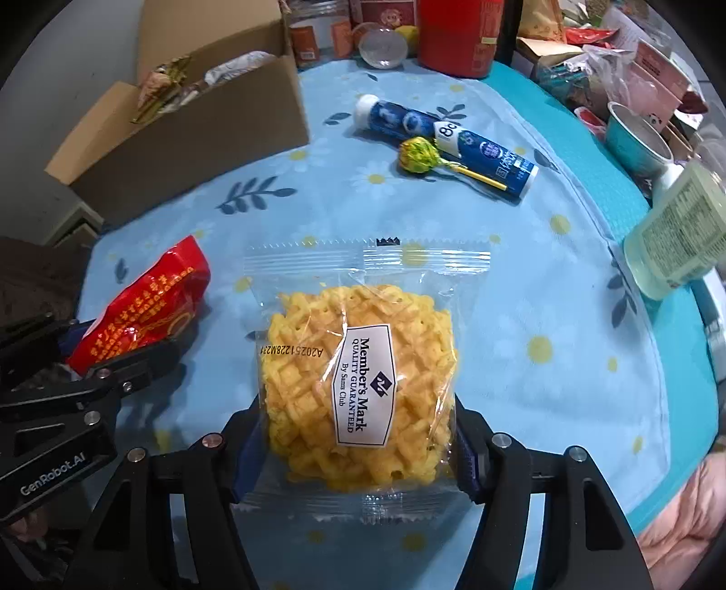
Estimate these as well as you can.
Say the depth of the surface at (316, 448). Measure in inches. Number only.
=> 3.3
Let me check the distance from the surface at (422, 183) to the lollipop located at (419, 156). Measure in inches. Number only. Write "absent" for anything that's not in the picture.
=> 0.7
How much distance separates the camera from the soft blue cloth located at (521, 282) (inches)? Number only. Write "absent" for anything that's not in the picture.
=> 5.5
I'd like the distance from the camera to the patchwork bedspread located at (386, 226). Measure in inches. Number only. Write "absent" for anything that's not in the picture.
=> absent
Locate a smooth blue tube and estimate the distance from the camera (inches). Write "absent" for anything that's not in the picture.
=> (447, 145), 6.3 inches
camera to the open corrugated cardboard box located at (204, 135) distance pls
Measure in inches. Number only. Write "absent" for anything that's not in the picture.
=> 6.2
